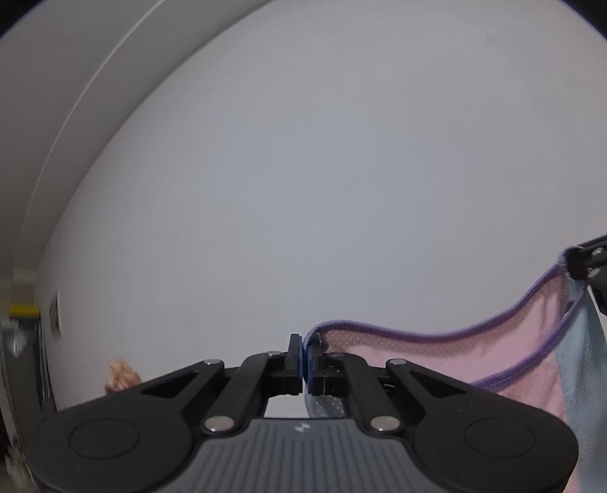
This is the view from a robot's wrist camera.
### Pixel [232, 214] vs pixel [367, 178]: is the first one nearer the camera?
no

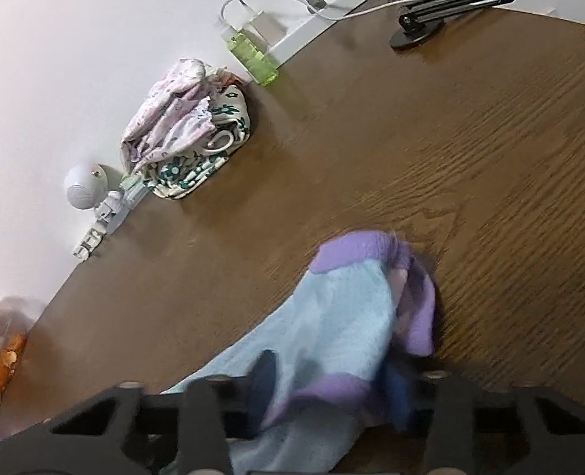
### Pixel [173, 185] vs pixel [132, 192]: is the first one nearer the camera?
yes

